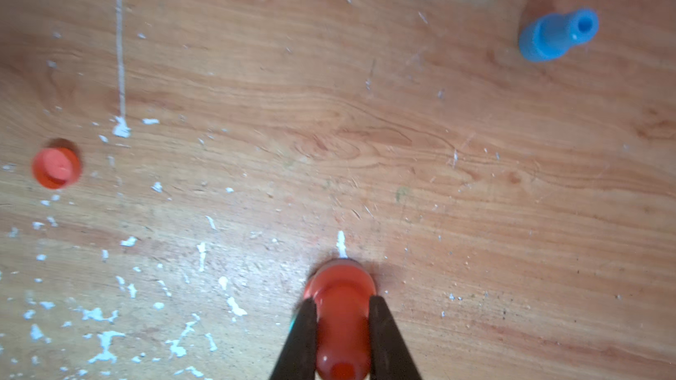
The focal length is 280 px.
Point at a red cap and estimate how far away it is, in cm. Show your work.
Pixel: (54, 164)
Edges: (32, 168), (80, 168)
Span in the image = 80 - 32 = 48 px
Real span ≈ 3.1 cm
Depth = focal length × real span / span in the image = 280 × 3.1 / 48 = 18.1 cm
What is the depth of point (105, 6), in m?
0.181
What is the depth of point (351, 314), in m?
0.084
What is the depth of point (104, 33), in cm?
18.3
